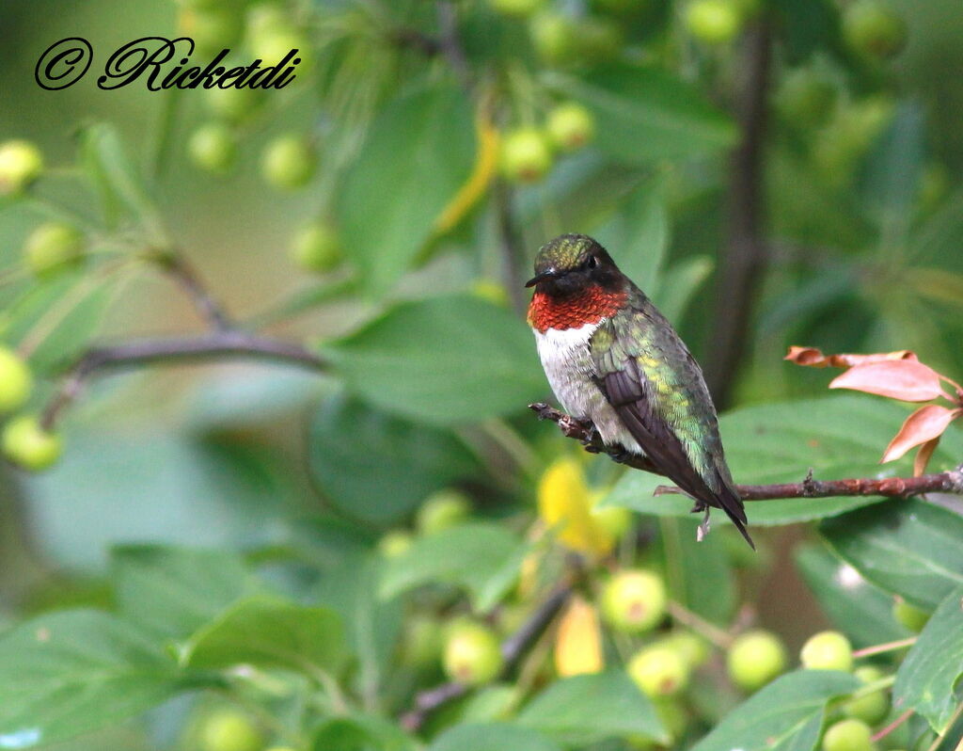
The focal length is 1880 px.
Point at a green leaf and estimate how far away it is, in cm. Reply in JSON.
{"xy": [790, 456], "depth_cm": 37.8}
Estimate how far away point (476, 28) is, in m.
0.527
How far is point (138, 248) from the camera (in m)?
0.513
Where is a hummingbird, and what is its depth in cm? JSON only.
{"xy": [629, 373], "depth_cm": 34.2}
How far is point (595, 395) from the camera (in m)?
0.342
